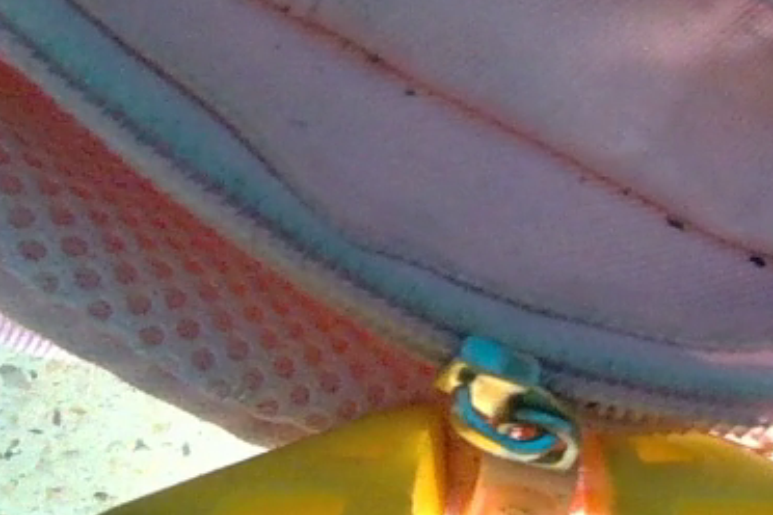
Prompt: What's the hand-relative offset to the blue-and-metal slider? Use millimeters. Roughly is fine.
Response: 0 millimetres to the left, 13 millimetres up, 7 millimetres back.

